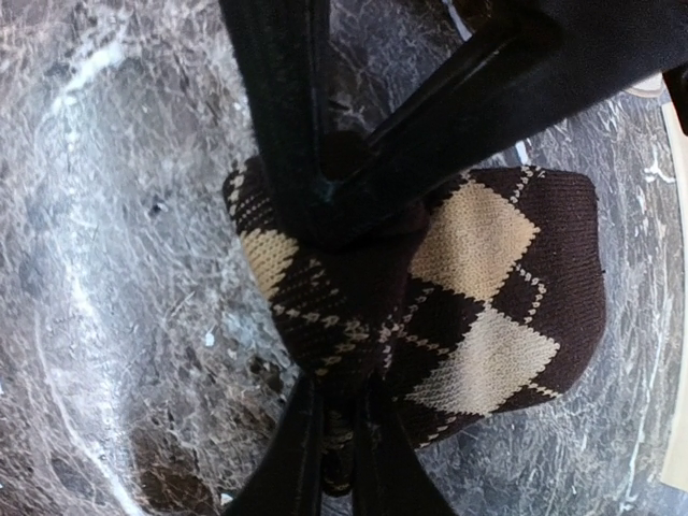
**Which sits in front relative to the camera, the surface at (607, 436) or the surface at (62, 90)?**
The nearer one is the surface at (62, 90).

**How far back from the lens is the surface at (155, 492)?**
It's 79 millimetres away.

**Is the camera closer to the surface at (622, 145) than to the surface at (97, 71)?**
no

**Range to the surface at (604, 219)?**
141 millimetres.

**What is the distance between the camera and the surface at (342, 89)?**
About 99 millimetres from the camera.

**How far is the surface at (62, 90) located from the surface at (622, 145)?**
Around 244 millimetres, point to point.

